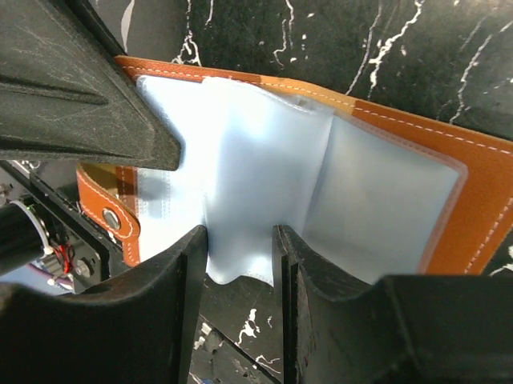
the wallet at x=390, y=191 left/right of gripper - right
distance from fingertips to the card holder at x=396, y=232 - 0.068 metres
